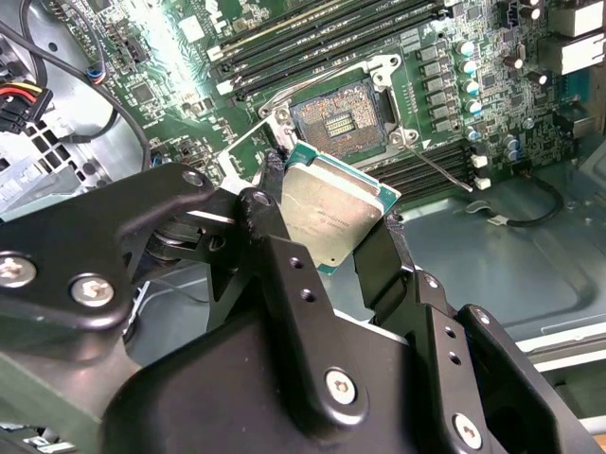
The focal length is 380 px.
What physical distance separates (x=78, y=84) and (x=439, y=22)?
25.4 centimetres

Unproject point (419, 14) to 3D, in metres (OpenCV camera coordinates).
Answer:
(0.074, -0.131, 0.231)

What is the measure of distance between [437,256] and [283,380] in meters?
0.225

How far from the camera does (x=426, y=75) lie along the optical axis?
0.819 ft

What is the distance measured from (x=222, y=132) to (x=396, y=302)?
0.668 feet

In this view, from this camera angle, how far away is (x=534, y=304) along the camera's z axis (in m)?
0.211

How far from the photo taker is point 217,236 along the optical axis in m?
0.112

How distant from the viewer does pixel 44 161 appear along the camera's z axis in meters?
0.268

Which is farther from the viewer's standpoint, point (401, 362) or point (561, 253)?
point (561, 253)

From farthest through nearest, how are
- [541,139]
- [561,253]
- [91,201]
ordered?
[541,139] > [561,253] > [91,201]

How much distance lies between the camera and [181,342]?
0.953 ft

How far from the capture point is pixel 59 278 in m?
0.062

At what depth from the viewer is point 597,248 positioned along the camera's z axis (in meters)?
0.220

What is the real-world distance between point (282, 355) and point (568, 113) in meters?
0.281

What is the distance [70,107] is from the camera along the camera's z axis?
0.914 ft

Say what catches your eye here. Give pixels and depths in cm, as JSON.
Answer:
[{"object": "cpu", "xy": [336, 213], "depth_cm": 14.8}]

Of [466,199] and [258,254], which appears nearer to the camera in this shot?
[258,254]

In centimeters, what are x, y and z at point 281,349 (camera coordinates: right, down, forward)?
(-0.4, 2.4, 7.1)
